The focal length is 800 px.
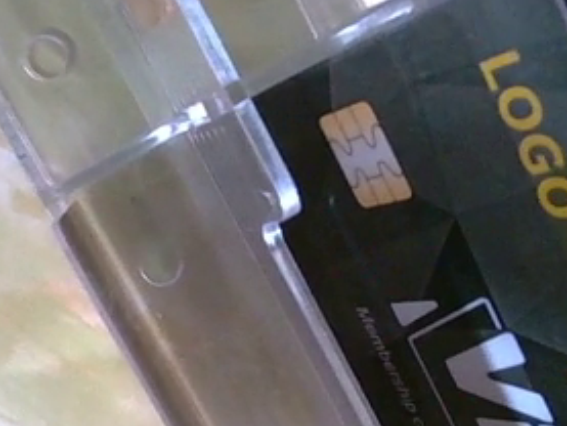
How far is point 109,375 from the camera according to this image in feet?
0.43

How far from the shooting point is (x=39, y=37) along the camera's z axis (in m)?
0.12

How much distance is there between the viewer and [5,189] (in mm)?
126

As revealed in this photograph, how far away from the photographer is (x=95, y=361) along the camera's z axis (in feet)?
0.43
